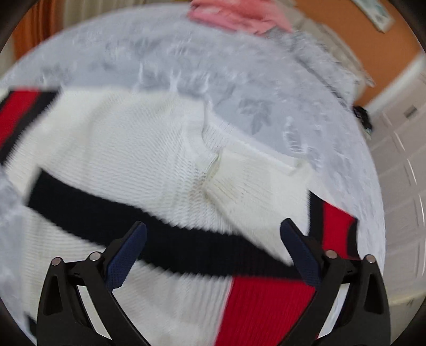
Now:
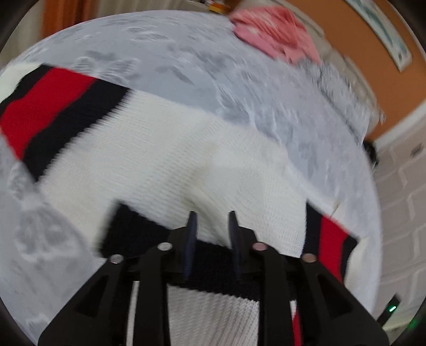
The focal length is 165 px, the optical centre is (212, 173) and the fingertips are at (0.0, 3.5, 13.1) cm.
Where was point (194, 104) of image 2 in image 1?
[105, 85]
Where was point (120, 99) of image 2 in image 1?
[49, 102]
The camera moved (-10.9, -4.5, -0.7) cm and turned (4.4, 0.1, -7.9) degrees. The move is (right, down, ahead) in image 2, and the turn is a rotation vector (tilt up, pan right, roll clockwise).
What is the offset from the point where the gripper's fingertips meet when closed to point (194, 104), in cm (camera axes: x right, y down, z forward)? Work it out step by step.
In image 1: (105, 85)
Lens distortion: too large to triangulate
Estimated depth ≈ 20.6 cm
Right of the camera ≈ -2.4 cm
Down from the camera ≈ -9.2 cm
Offset = (right, down, depth) − fingertips = (-2.4, -9.2, 20.6) − (0.0, 3.5, 13.1) = (-2.4, -12.7, 7.5) cm
Between the fingers? no
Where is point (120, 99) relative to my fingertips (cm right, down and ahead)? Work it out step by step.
In image 1: (49, 102)
Lens distortion: too large to triangulate
Estimated depth ≈ 14.6 cm
Right of the camera ≈ -10.1 cm
Down from the camera ≈ -8.0 cm
Offset = (right, down, depth) − fingertips = (-10.1, -8.0, 14.6) − (0.0, 3.5, 13.1) = (-10.1, -11.5, 1.5) cm
Between the fingers? no
